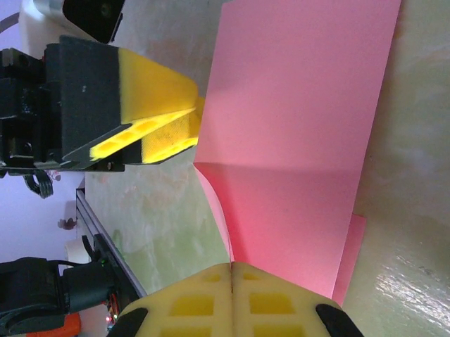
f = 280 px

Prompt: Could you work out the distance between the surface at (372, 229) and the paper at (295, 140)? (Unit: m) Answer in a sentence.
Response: It's about 0.052m.

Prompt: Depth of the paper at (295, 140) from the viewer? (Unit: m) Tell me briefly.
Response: 0.134m, roughly.

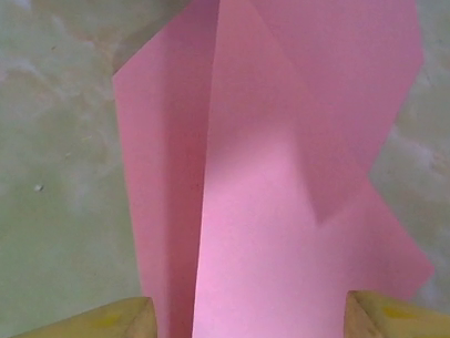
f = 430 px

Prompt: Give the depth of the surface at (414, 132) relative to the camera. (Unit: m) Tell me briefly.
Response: 0.178m from the camera.

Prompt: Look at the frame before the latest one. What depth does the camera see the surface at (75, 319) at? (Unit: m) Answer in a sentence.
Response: It's about 0.676m away.

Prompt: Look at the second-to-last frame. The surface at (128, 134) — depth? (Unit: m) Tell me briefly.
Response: Maybe 0.135m.

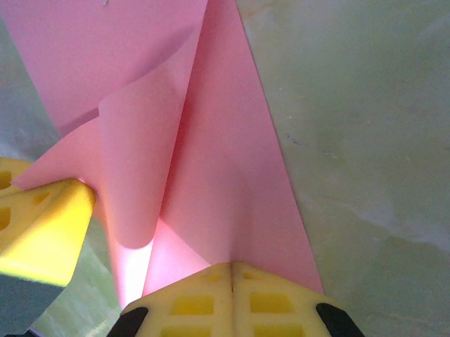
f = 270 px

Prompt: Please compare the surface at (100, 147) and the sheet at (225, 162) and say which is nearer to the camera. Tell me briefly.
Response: The sheet at (225, 162).

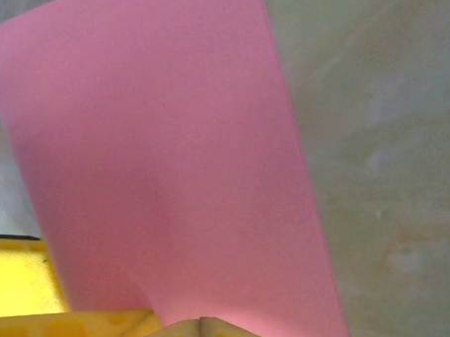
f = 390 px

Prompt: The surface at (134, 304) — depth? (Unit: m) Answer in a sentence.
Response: It's 0.130m away.

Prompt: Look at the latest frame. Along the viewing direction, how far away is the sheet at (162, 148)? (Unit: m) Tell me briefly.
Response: Roughly 0.108m.

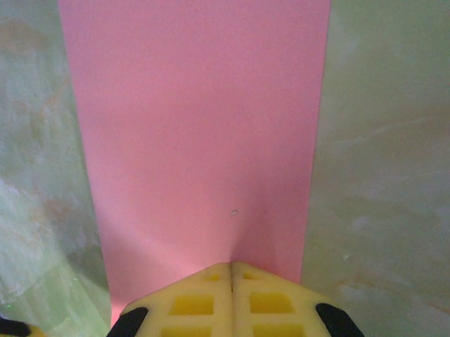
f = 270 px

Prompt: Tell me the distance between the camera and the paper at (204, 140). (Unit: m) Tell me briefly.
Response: Close to 0.087m.

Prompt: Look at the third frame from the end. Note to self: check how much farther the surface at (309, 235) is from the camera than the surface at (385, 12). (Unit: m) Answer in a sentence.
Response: That's about 0.025m.

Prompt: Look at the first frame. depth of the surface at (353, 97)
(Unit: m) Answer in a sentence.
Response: Its depth is about 0.114m.

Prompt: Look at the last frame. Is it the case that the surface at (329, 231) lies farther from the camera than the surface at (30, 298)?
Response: no

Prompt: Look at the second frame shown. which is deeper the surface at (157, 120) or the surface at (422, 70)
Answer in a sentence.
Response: The surface at (422, 70) is the more distant one.

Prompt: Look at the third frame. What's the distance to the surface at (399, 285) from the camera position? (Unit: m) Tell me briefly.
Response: 0.066m, roughly.

